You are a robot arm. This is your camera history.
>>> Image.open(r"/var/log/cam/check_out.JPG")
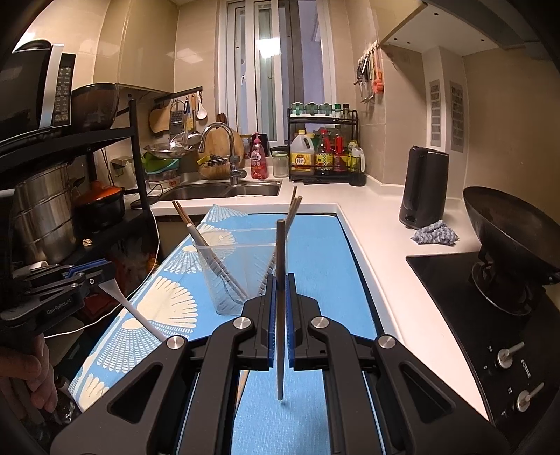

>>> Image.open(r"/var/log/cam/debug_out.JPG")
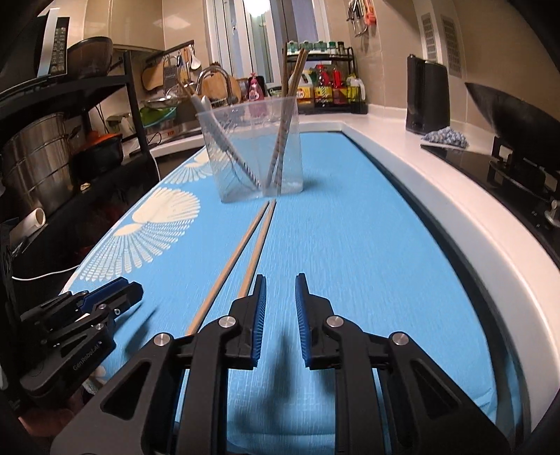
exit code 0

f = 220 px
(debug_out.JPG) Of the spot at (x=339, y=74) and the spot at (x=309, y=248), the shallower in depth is the spot at (x=309, y=248).
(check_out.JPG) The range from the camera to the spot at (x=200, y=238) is 324 mm.
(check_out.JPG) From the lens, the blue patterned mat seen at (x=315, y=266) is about 521 mm away.
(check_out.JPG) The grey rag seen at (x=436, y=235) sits 480 mm from the camera.
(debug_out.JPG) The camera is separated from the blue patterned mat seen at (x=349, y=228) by 256 mm.
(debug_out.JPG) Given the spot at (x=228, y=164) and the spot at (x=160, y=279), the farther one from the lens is the spot at (x=228, y=164).
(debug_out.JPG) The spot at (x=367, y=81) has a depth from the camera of 831 mm.
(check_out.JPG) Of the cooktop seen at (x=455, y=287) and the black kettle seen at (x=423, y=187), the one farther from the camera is the black kettle.
